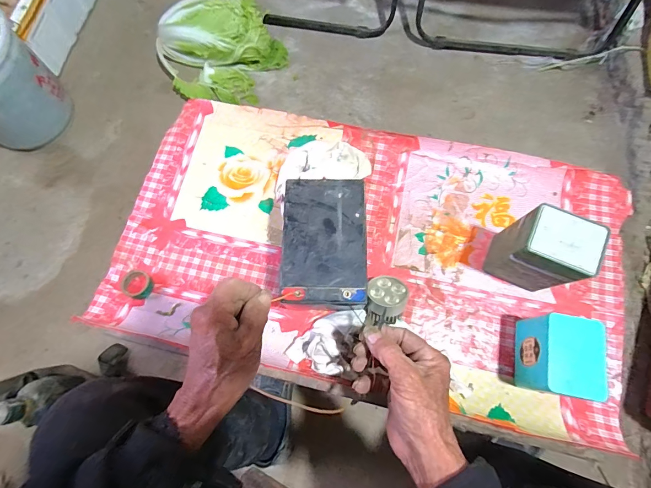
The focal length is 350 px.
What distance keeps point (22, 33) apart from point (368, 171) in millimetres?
949

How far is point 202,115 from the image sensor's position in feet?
1.861

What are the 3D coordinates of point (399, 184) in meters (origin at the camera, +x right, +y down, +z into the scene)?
(0.111, -0.090, 0.530)

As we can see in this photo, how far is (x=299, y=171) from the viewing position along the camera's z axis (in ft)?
1.684

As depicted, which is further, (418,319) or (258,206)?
(258,206)

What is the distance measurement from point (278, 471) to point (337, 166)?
23.37 inches

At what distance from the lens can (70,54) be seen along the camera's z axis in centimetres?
98.7

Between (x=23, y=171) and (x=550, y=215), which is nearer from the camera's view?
(x=550, y=215)

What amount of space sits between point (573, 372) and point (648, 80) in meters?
0.850

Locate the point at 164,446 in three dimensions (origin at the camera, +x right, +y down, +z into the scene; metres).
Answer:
(-0.124, 0.157, 0.273)

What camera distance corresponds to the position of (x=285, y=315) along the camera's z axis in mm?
480

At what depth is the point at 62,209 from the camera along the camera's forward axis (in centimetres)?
86.2

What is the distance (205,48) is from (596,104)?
1.010 meters

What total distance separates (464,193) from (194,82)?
2.550 feet

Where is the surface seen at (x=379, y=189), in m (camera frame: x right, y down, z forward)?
(0.081, -0.082, 0.527)

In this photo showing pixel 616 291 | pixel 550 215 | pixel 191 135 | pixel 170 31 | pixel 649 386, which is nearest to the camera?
pixel 550 215

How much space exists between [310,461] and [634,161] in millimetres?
1011

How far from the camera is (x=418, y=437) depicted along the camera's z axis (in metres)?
0.300

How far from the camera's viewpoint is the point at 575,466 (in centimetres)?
69.4

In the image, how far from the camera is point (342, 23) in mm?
1002

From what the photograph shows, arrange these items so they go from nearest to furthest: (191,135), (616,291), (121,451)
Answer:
(121,451), (616,291), (191,135)

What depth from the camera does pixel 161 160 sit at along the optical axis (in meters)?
0.552

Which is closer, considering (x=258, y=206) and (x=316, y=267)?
(x=316, y=267)
